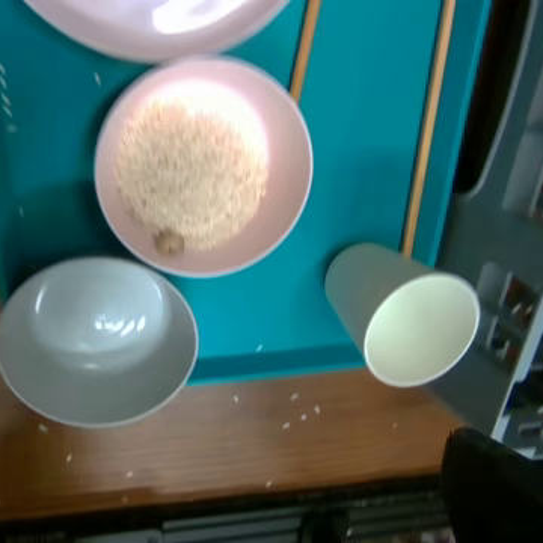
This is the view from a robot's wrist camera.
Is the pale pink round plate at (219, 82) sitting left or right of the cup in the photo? Left.
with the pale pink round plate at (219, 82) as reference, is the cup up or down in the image Down.
